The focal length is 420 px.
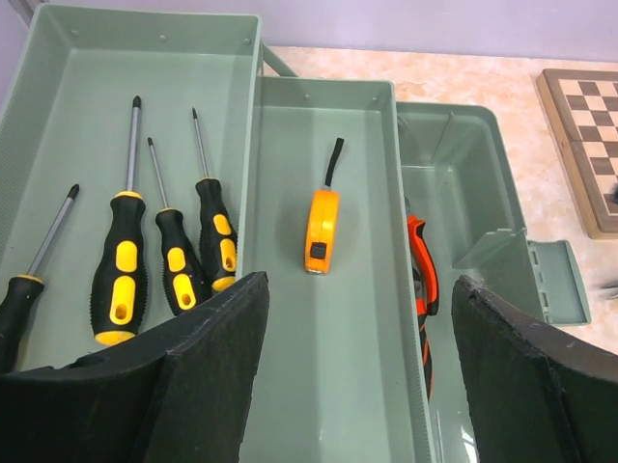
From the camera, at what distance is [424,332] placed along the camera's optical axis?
44.5 cm

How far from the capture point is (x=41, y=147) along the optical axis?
1.091 feet

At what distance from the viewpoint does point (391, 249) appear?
0.361 m

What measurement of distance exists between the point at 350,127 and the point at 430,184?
0.576 feet

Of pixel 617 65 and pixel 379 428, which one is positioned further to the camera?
pixel 617 65

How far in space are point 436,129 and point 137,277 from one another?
1.242ft

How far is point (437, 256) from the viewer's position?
1.642 feet

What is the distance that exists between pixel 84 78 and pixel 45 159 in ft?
0.266

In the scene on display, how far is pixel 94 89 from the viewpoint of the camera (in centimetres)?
35.8

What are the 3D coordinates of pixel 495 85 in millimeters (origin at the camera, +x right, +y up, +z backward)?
(297, 233, -631)

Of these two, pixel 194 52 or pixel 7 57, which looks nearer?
pixel 194 52

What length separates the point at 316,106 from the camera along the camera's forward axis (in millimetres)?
432

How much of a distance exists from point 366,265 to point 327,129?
15.0 centimetres

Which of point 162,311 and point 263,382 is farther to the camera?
point 263,382

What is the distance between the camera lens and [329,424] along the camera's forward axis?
307 mm

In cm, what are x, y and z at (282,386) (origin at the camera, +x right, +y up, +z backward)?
(-1.9, -11.7, -31.9)

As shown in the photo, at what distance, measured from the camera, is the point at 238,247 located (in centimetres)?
25.7
